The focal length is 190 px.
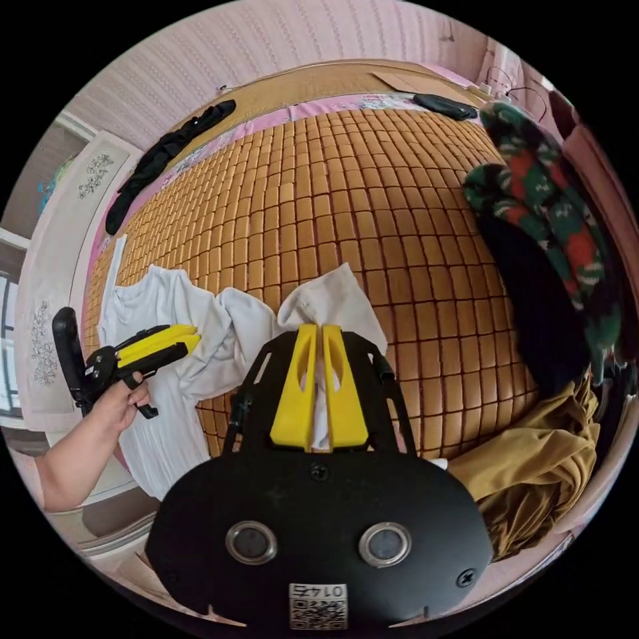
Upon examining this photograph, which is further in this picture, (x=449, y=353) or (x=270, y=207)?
(x=270, y=207)

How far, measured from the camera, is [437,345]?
6.65 inches

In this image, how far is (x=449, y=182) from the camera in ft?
0.577

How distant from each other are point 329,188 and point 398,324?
7.88 inches

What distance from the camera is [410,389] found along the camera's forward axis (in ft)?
0.560

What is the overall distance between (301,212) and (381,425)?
0.246 metres

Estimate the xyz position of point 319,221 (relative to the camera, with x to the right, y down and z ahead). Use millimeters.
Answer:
(-3, -127, 210)

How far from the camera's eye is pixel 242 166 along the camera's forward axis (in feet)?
0.850

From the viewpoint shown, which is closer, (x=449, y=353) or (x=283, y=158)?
(x=449, y=353)

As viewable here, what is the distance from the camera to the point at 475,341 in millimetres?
158

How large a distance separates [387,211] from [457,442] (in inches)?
11.06

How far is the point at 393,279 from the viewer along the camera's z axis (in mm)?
185

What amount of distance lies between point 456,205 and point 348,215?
0.146 meters

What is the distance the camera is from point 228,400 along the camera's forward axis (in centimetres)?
21.9

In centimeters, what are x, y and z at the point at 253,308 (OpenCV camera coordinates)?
(-7.9, -1.9, 20.8)

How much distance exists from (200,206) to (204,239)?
10.0 cm

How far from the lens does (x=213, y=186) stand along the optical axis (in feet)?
0.887

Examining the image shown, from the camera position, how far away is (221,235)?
0.810ft

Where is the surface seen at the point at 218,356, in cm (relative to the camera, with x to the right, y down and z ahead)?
(-13.4, 4.0, 21.8)

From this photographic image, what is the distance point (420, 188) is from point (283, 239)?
196 mm
